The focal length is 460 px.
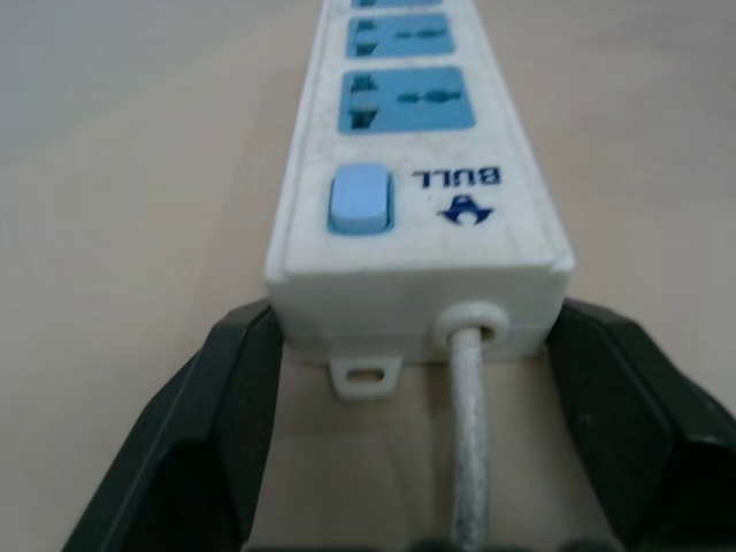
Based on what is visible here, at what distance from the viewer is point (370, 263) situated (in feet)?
0.262

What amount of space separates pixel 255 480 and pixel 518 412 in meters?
0.054

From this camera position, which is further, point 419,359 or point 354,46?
point 354,46

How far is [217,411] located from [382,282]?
34 millimetres

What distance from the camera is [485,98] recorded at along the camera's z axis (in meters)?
0.113

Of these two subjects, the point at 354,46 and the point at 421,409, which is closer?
the point at 421,409

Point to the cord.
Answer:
(468, 426)

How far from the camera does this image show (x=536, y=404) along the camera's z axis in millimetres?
94

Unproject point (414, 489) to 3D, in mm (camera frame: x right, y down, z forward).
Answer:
(9, 41, 87)

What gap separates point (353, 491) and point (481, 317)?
1.65 inches

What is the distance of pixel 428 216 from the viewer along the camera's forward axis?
8.6 centimetres

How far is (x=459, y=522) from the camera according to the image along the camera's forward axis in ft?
0.226

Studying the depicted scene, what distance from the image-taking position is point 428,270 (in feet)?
0.259

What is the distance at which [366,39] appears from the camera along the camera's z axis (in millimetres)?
139

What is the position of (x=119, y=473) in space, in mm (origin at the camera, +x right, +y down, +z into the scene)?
(-33, 26, 58)

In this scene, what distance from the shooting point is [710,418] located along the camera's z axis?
0.060m

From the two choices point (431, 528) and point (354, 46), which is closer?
point (431, 528)

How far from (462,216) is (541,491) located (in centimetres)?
5.3
